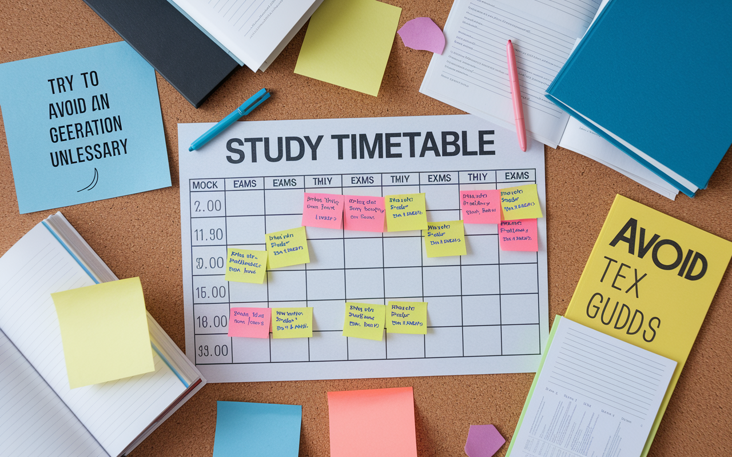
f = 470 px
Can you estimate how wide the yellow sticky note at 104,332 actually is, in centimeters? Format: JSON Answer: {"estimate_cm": 8.0}
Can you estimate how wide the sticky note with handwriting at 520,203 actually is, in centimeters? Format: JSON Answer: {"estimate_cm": 3.4}
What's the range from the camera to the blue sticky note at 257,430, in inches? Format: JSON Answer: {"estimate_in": 16.3}
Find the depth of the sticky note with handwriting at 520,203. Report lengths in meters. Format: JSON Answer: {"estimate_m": 0.420}
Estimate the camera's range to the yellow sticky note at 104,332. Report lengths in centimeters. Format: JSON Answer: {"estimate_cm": 37.5}
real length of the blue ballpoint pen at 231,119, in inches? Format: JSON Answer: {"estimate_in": 3.4}
